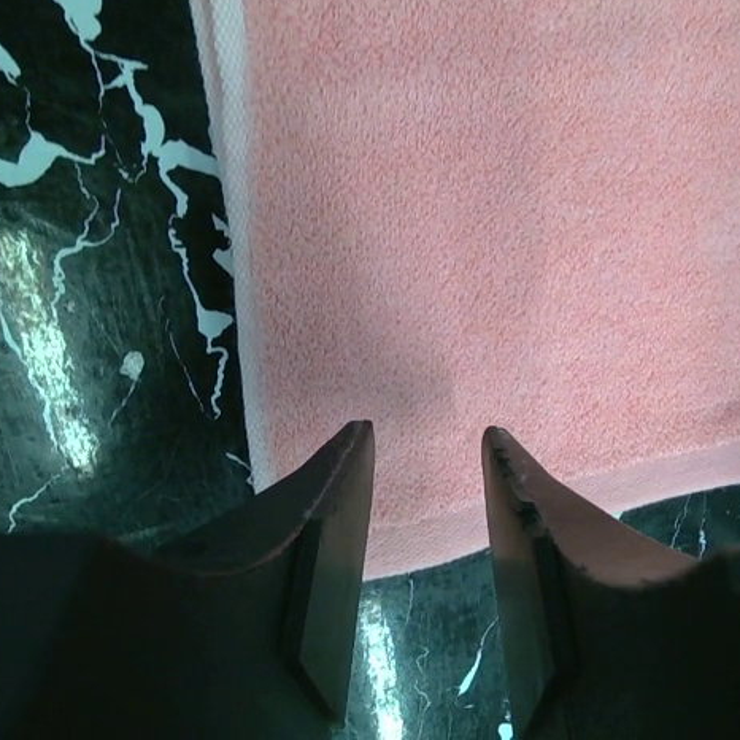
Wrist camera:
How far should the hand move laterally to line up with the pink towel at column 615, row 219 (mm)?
51mm right.
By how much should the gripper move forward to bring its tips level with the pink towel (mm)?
About 58mm.
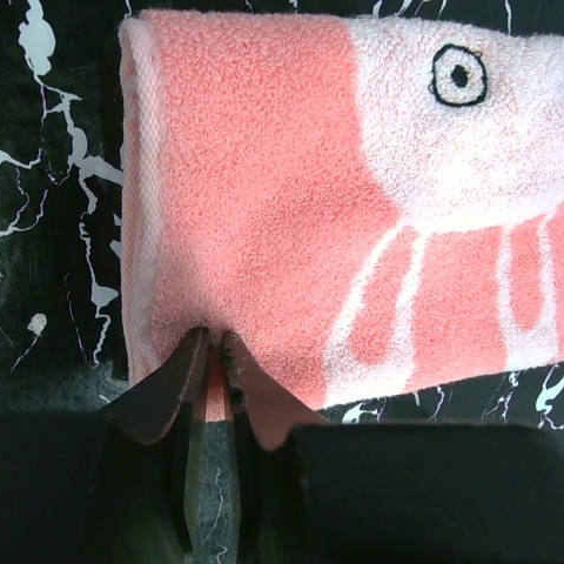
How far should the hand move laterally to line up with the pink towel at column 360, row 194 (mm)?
45mm right.
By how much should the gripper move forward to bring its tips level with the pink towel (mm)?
About 31mm.
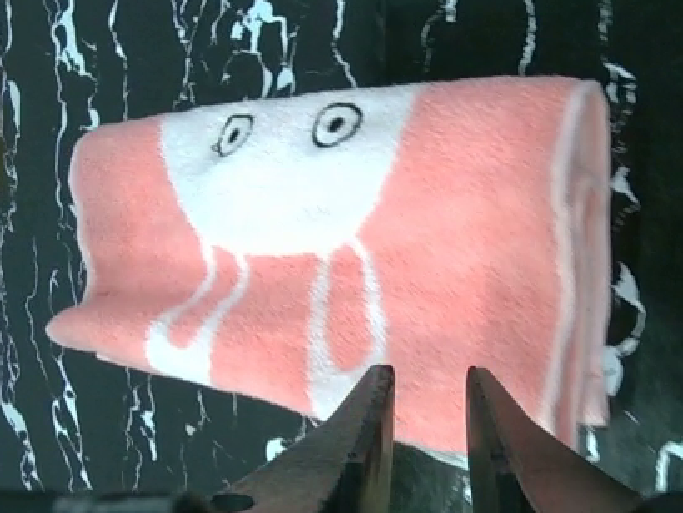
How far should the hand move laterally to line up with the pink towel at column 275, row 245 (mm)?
60mm left.
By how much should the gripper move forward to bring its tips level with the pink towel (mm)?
About 96mm.
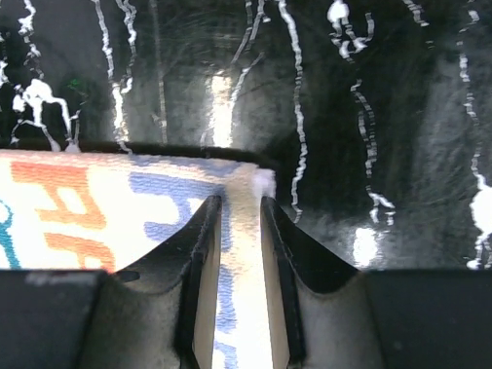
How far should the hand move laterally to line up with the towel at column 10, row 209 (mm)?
115mm left.
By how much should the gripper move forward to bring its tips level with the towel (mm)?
About 20mm.
